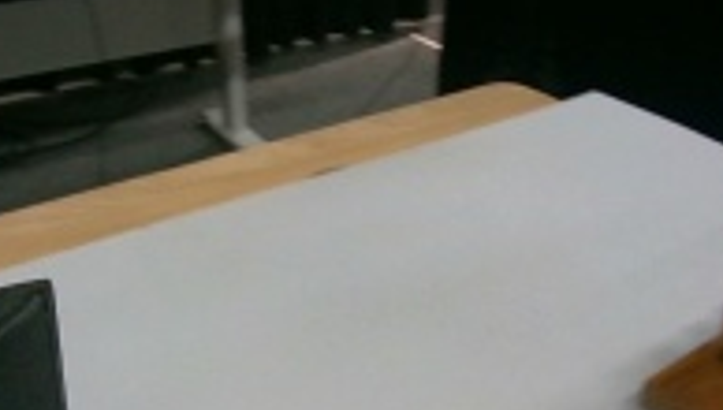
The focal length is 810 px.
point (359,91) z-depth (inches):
93.6
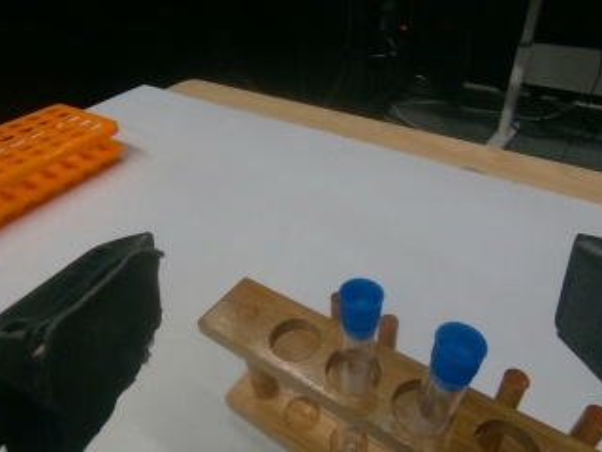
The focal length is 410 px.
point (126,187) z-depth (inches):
17.8
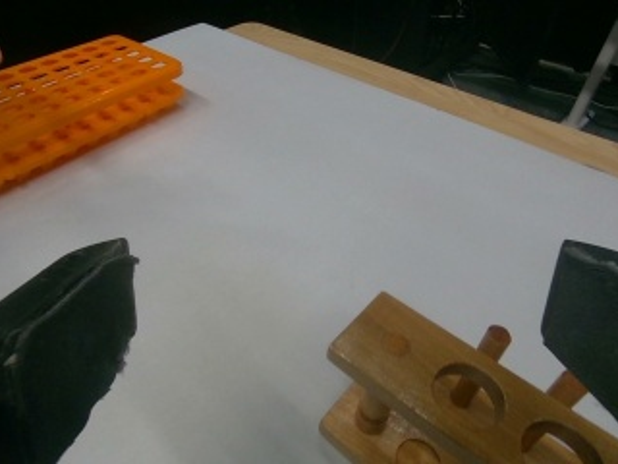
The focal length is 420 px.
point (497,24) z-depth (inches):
72.5
